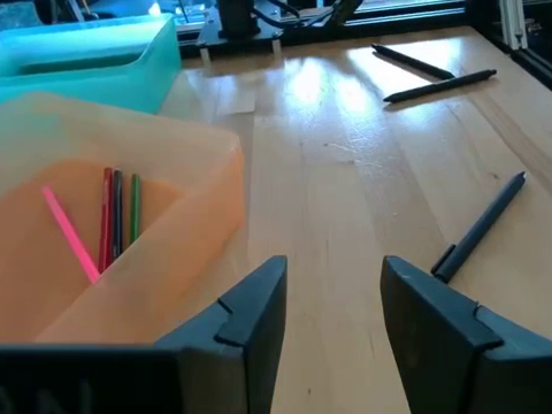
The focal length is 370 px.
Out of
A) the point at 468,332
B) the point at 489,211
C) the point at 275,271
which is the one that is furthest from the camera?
the point at 489,211

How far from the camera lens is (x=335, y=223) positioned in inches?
11.14

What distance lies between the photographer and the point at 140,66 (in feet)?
1.328

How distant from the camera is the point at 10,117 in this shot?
39.4 centimetres

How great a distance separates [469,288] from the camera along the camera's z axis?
0.225m

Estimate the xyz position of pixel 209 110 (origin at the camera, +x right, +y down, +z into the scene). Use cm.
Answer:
(-7.7, -11.3, 44.6)

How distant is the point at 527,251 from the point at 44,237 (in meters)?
0.369

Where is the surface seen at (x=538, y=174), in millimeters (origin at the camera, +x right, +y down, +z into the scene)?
(216, -27, 289)

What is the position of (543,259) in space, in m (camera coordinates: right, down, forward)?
(0.176, 0.034, 0.231)

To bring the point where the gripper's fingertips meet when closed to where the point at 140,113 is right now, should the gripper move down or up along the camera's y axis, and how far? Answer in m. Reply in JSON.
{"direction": "up", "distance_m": 0.096}

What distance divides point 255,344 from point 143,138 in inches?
11.70

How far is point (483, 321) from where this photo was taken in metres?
0.063

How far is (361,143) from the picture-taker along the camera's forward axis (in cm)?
35.6

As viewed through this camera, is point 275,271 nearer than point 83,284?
Yes

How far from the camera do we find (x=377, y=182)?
31.1cm

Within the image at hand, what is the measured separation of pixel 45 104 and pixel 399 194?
34.3 cm

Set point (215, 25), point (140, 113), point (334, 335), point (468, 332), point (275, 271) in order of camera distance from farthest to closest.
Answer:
point (215, 25) > point (140, 113) > point (334, 335) > point (275, 271) > point (468, 332)

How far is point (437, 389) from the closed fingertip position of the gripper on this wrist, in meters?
0.045

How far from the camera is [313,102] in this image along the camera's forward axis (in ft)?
1.401

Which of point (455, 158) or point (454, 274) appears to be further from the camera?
point (455, 158)

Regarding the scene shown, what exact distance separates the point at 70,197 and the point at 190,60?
0.310 m

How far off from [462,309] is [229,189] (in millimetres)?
210

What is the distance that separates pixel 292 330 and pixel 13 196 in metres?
0.308

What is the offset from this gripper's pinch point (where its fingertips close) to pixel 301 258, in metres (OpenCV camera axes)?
(0.000, 0.016, 0.156)

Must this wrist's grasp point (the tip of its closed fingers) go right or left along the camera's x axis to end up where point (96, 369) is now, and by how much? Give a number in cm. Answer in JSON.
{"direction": "left", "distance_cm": 3.6}

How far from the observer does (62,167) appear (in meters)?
0.395

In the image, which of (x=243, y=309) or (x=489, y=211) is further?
(x=489, y=211)
